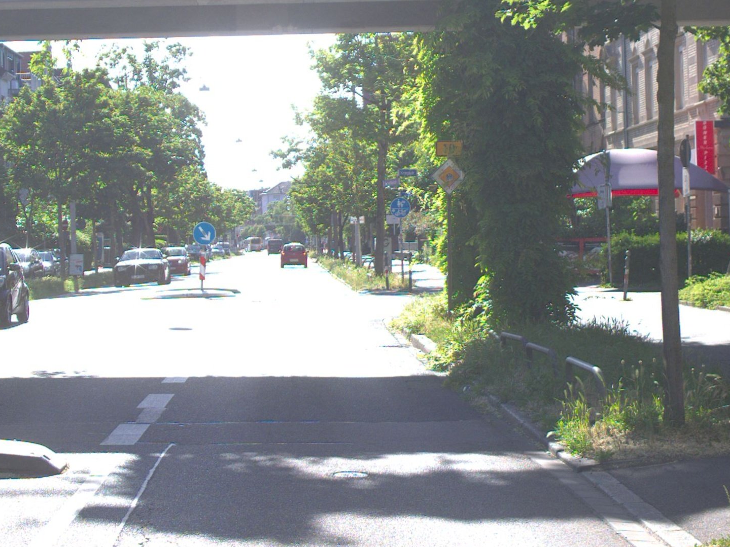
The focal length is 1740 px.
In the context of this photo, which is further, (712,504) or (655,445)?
(655,445)

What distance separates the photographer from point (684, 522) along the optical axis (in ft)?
30.1

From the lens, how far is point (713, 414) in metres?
11.8

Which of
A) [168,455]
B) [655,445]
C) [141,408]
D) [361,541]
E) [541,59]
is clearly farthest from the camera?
[541,59]

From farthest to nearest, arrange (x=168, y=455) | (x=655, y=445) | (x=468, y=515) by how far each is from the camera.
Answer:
(x=168, y=455) > (x=655, y=445) > (x=468, y=515)

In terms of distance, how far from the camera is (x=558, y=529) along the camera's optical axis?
910cm

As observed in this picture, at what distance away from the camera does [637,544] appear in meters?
8.71

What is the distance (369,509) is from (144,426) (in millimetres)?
4835

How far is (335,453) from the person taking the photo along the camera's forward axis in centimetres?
1249

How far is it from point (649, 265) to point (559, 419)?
3007 cm

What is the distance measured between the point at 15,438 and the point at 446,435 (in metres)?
3.37

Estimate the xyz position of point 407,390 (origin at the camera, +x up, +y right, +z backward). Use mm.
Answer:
(-1204, 441, -18002)

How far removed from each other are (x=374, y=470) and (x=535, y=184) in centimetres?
1036

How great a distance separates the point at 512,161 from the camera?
2144 cm

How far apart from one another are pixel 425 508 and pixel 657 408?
3683 mm

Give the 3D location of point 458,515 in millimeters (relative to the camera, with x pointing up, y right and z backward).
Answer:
(-1327, 519, -9624)

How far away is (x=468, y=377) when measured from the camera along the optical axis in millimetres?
18072

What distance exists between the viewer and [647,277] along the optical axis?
4317 centimetres

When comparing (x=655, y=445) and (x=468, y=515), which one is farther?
(x=655, y=445)

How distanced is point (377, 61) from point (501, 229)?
3121 cm

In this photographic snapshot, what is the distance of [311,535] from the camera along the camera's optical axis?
901 cm

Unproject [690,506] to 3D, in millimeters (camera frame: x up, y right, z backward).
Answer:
(-1293, 1818, -9766)

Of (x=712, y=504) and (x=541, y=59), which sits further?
(x=541, y=59)
